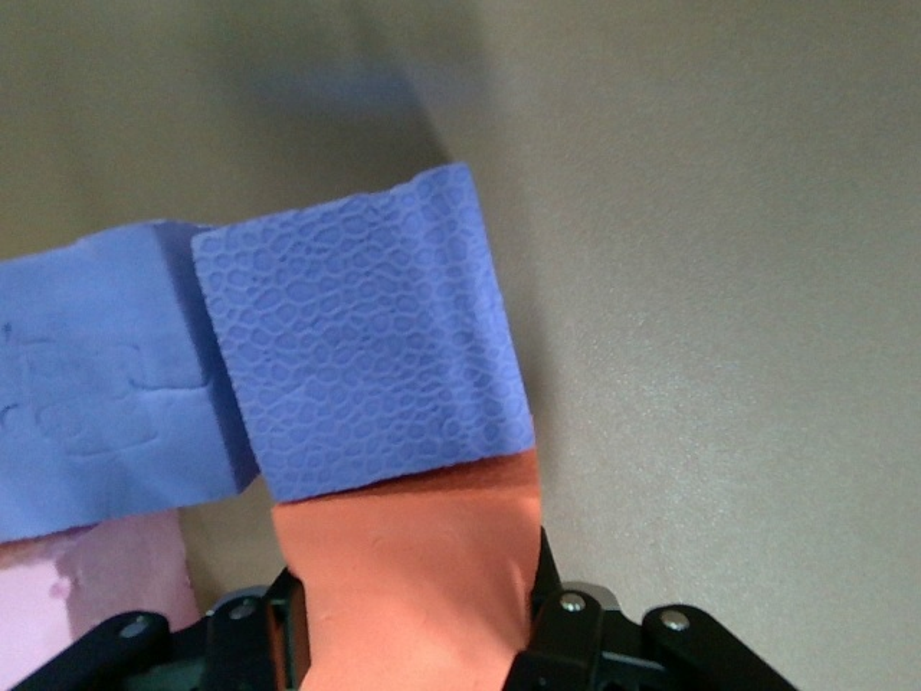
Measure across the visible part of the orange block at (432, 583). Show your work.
Actual size: about 5.2 cm
Opposite edges: (306, 604), (535, 567)
Size in pixels = sqrt((535 - 306)^2 + (604 - 567)^2) = 232 px
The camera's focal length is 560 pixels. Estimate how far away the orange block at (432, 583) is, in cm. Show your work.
Depth = focal length * actual size / size in pixels = 560 * 5.2 / 232 = 12.6 cm
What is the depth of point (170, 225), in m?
0.114
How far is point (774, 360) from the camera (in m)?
0.169
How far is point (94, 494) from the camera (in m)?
0.121
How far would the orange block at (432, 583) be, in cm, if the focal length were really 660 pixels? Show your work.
Depth = focal length * actual size / size in pixels = 660 * 5.2 / 232 = 14.8 cm
